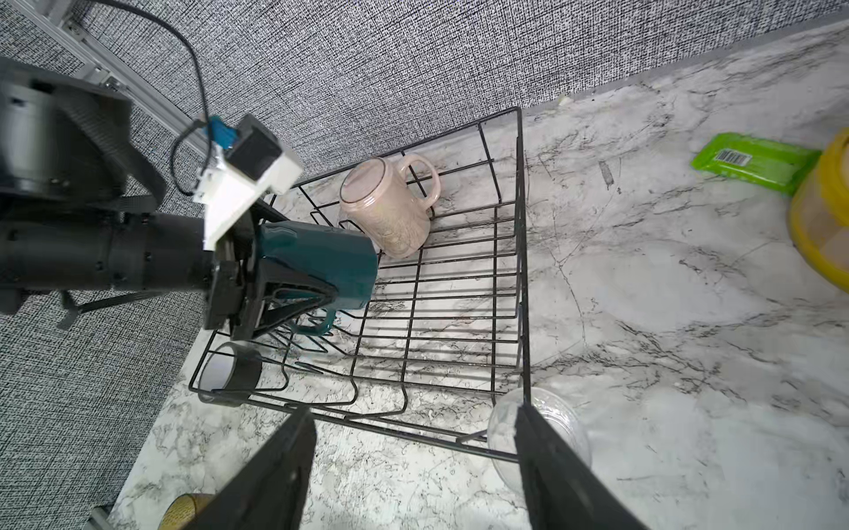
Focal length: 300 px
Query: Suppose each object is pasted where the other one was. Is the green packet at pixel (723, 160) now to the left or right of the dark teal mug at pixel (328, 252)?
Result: left
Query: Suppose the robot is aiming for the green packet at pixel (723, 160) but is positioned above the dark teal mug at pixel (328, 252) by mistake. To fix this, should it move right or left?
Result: right
